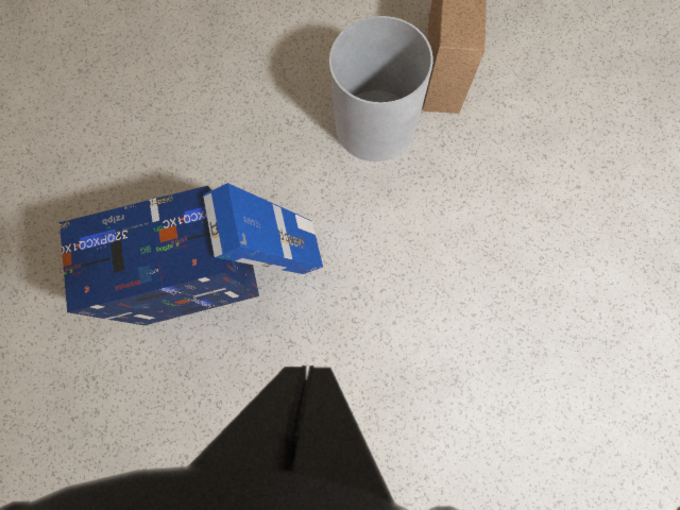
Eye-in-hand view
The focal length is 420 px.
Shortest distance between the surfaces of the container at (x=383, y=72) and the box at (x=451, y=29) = 9 millimeters
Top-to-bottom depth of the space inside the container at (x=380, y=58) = 89 millimeters
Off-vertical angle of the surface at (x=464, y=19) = 90°
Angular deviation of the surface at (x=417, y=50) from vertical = 0°
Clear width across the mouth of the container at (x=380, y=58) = 74 millimeters
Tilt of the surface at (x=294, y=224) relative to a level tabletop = 68°
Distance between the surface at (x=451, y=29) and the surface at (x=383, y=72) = 75 millimeters
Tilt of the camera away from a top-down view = 14°
